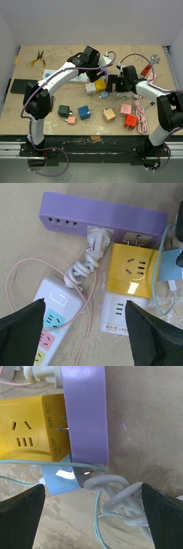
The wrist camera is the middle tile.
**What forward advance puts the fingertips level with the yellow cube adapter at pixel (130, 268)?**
around 5.6 centimeters

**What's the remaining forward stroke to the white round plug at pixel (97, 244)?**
around 8.5 centimeters

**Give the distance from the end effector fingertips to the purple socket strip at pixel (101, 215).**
around 10.7 centimeters

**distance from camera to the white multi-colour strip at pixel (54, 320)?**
around 27.9 centimeters

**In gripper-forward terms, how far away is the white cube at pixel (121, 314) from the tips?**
around 2.5 centimeters

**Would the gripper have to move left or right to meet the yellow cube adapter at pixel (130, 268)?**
right

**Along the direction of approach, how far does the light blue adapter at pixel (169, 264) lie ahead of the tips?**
around 7.9 centimeters

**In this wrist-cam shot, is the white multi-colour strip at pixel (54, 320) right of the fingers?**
nope

